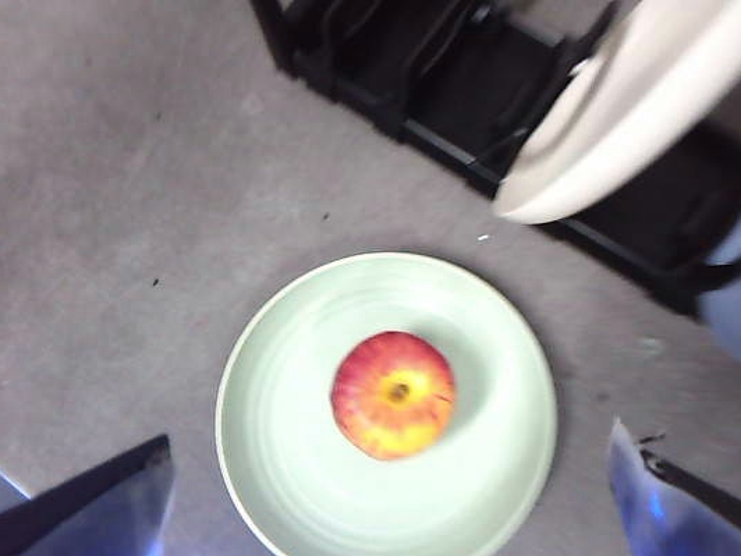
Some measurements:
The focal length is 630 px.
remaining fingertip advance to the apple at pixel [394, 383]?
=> about 18.4 cm
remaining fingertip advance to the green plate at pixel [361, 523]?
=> about 19.4 cm
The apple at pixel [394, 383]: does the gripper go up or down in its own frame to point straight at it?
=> down
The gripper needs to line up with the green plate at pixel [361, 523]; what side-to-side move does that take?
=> left 2.1 cm
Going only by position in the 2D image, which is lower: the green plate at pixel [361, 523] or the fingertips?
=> the green plate at pixel [361, 523]
